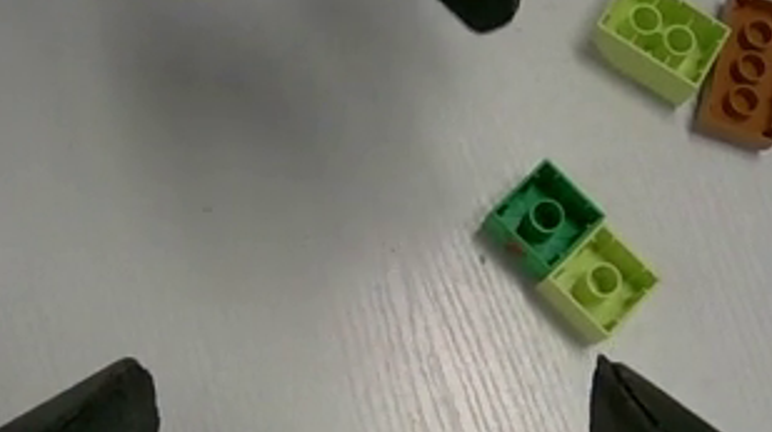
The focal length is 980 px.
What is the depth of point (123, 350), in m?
0.356
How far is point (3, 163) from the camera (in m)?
0.367
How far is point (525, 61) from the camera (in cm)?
40.3
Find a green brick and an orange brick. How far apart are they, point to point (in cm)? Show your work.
Green brick: at (658, 38), depth ≈ 39.4 cm
Orange brick: at (743, 101), depth ≈ 40.5 cm
Difference across the image ≈ 4.4 cm
Depth difference = 40.5 − 39.4 = 1.1 cm
Distance = √(difference across the image² + depth difference²) = √(4.4² + 1.1²) = 4.5 cm
